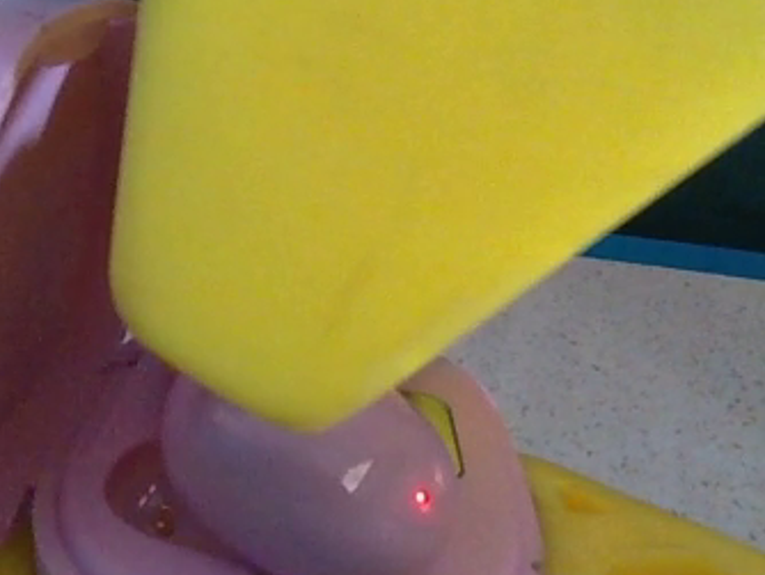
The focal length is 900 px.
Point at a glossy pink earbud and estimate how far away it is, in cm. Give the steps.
Location: (298, 518)
Endpoints: (173, 483), (453, 507)
Apparent span = sqrt((453 - 173)**2 + (507 - 483)**2) = 281 px
Real span ~ 1.8 cm
Depth = focal length * real span / apparent span = 900 * 1.8 / 281 = 5.8 cm
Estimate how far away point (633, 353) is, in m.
0.535
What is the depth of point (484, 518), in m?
0.065
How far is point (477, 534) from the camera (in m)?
0.063
